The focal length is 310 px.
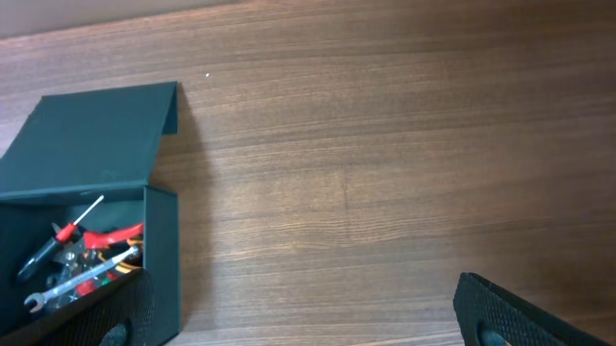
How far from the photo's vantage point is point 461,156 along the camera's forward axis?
0.421 m

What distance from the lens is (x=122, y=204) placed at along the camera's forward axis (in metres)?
0.424

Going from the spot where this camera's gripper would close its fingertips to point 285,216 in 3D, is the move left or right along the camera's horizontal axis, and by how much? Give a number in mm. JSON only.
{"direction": "left", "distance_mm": 26}

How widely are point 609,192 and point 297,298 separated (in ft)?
1.403

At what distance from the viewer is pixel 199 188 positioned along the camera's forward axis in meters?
0.425

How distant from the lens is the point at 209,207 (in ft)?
1.377

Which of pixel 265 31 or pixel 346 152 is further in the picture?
pixel 265 31

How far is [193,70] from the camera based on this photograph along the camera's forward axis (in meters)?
0.461

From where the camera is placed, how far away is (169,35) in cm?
47.5

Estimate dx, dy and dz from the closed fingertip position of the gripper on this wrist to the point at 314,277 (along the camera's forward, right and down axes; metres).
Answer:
(0.302, 0.012, 0.099)

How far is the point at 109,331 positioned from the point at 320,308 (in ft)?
1.138

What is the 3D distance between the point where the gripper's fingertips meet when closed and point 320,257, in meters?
0.316

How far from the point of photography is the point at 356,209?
0.412 m

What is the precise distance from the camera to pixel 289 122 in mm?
440

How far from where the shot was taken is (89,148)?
382 mm

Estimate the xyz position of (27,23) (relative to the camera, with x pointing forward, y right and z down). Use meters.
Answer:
(0.468, -0.419, -0.225)

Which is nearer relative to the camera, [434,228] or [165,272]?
[165,272]

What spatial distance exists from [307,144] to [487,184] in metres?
0.246

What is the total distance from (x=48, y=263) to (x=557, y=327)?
0.523m

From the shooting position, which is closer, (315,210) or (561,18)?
(315,210)

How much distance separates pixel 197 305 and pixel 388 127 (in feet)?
1.130

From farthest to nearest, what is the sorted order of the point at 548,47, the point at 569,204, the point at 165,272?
the point at 548,47 > the point at 569,204 > the point at 165,272

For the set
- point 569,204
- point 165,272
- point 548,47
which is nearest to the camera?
point 165,272

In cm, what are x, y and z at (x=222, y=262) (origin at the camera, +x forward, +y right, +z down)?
(40.5, -10.6, 11.8)

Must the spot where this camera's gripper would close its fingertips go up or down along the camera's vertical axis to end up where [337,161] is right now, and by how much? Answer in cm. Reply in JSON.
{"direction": "up", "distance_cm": 4.9}

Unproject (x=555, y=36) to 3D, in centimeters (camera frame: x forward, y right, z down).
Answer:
(45.1, 36.6, -19.9)

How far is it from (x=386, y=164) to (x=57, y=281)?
0.455 m
